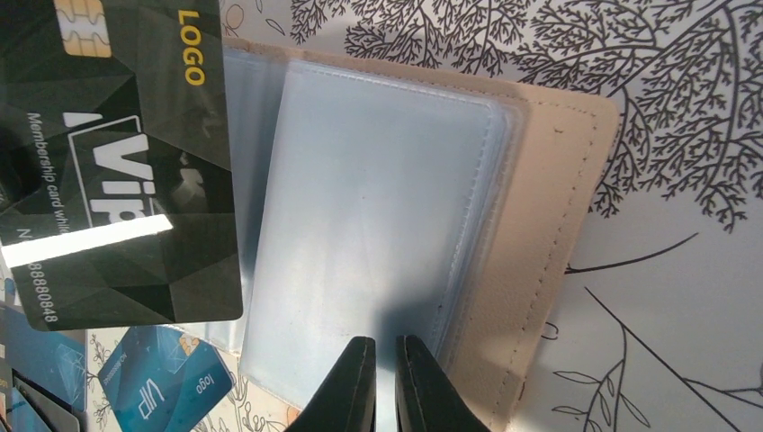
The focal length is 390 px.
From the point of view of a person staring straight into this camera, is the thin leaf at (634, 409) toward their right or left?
left
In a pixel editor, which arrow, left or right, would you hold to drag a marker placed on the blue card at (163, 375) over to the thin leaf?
right
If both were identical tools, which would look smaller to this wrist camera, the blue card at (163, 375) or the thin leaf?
the blue card
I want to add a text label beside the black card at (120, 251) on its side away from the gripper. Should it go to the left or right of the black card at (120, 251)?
left
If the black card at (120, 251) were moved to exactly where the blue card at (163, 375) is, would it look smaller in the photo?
yes
